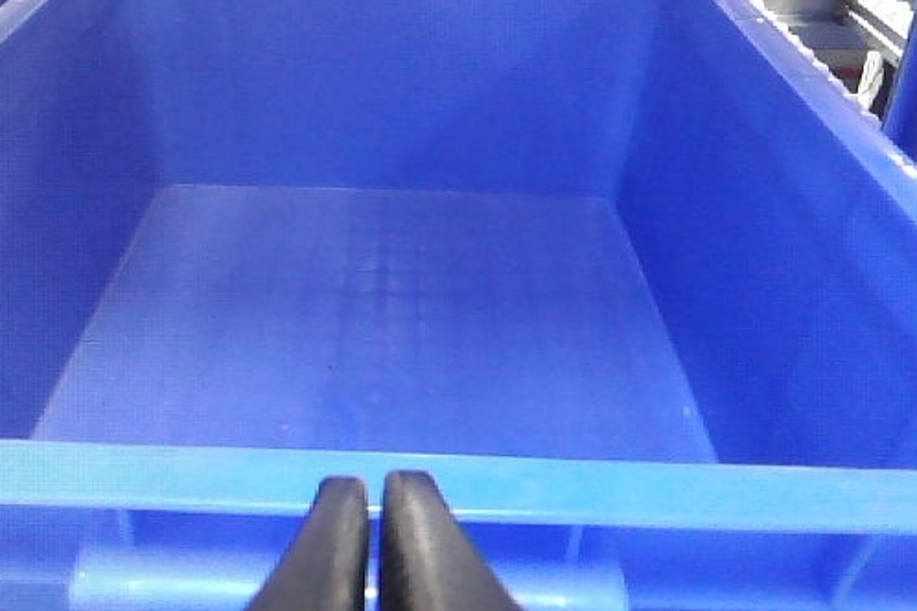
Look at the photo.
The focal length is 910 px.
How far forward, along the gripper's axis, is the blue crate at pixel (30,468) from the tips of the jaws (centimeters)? Around 4.9 cm forward.
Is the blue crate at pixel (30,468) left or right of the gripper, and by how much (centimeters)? Probably 6.5 cm left.
